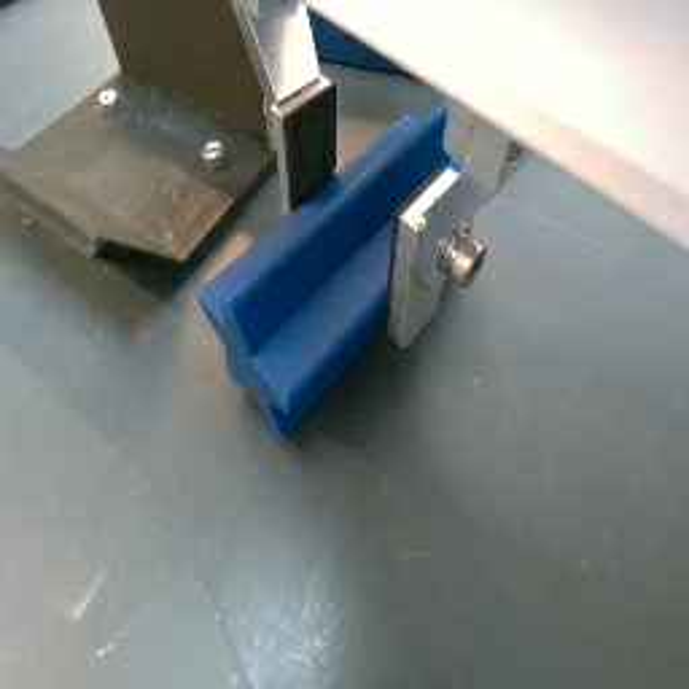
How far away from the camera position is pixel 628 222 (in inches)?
7.20

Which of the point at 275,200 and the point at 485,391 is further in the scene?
the point at 275,200

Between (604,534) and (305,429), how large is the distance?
94mm

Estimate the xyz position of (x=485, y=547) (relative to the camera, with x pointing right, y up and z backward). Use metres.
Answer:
(0.044, -0.045, -0.123)

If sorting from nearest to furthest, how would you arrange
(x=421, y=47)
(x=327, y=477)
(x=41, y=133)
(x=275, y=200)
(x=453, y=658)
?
1. (x=421, y=47)
2. (x=453, y=658)
3. (x=327, y=477)
4. (x=275, y=200)
5. (x=41, y=133)

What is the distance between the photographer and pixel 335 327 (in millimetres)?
123

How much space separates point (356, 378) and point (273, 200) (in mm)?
84

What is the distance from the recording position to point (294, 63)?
4.94 inches

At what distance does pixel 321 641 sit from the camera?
11.3cm

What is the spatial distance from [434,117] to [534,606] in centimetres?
12.4

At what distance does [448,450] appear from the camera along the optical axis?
137mm

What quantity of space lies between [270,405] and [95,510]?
0.207 feet

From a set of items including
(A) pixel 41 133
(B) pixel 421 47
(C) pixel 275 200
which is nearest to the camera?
(B) pixel 421 47

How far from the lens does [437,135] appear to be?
15.4cm

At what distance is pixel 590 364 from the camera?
0.150 metres

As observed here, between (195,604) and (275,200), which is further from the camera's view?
(275,200)

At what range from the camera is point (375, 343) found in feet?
0.518

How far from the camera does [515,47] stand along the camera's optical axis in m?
0.063

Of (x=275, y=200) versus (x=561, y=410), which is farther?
(x=275, y=200)

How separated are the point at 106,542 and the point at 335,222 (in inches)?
4.00

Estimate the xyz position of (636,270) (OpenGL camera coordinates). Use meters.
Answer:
(0.122, 0.023, -0.170)

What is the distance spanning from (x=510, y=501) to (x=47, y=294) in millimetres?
188

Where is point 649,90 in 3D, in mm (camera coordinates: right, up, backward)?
(41, 25, -55)
